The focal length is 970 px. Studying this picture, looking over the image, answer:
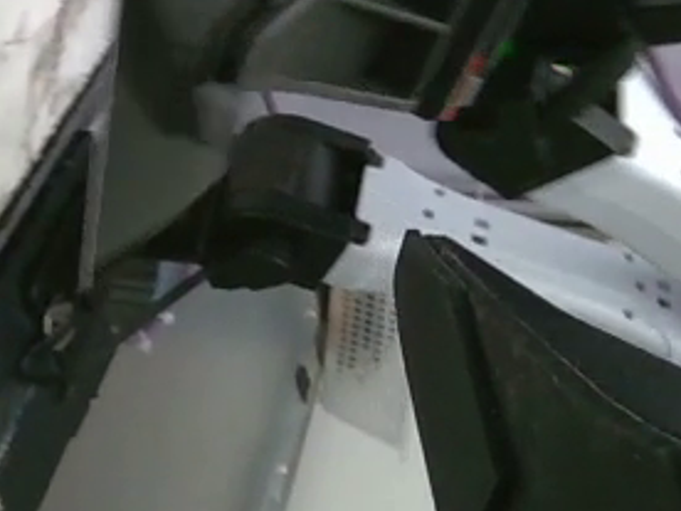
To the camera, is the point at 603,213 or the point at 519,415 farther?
the point at 603,213

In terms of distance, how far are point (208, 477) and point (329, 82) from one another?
59.7 centimetres

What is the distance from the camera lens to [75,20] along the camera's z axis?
0.506 meters

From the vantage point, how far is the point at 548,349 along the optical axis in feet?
0.329

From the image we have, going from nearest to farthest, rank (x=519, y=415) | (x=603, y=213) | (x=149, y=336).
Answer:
(x=519, y=415)
(x=603, y=213)
(x=149, y=336)

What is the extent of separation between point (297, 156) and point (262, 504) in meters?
0.524

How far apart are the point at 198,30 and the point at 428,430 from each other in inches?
3.86

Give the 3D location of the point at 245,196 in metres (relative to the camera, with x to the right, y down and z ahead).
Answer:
(-0.049, -0.031, 0.495)

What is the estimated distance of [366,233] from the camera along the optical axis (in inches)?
19.73

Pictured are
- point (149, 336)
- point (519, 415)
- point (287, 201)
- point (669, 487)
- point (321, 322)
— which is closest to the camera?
point (669, 487)

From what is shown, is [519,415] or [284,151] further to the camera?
[284,151]

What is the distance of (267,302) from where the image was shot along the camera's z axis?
901mm

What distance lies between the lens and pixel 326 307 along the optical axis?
113.1 cm

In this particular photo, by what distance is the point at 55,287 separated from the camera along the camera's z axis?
0.503 meters

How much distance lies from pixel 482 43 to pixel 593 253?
295mm

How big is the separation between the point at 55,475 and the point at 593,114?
343 millimetres

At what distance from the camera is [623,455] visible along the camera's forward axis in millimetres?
79

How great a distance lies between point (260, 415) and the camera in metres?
0.912

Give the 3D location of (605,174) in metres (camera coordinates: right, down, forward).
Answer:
(0.105, -0.034, 0.405)

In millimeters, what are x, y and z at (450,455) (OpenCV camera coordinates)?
(13, 25, 129)

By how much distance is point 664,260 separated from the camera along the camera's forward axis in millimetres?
457

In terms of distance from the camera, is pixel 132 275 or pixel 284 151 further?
pixel 132 275

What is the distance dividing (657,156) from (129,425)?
0.369 m
